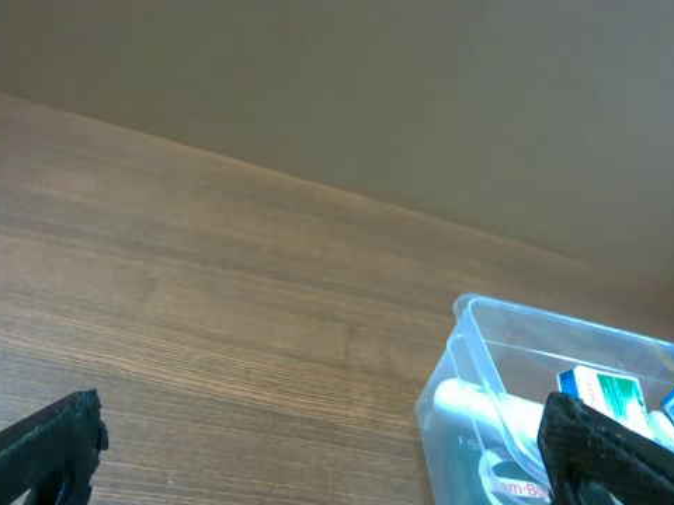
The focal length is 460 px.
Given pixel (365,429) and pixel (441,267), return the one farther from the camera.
Pixel (441,267)

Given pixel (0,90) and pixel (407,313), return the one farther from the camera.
Pixel (0,90)

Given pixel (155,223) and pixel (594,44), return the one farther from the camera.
Pixel (594,44)

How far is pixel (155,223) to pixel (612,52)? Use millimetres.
Approx. 551 mm

